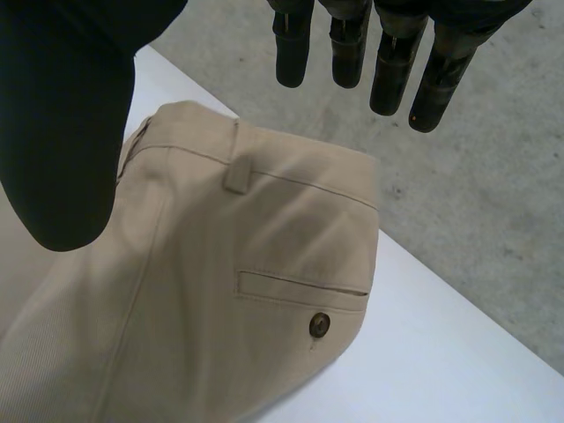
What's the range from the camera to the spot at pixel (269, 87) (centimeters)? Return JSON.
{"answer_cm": 71.3}
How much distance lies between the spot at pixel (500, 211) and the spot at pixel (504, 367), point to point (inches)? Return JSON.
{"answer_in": 9.4}
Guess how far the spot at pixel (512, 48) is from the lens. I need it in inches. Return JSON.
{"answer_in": 20.4}
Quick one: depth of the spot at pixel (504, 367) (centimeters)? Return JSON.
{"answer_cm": 51.7}
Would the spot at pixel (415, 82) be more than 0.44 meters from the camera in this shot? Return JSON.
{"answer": true}
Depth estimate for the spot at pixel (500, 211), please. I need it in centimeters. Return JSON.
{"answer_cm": 56.1}
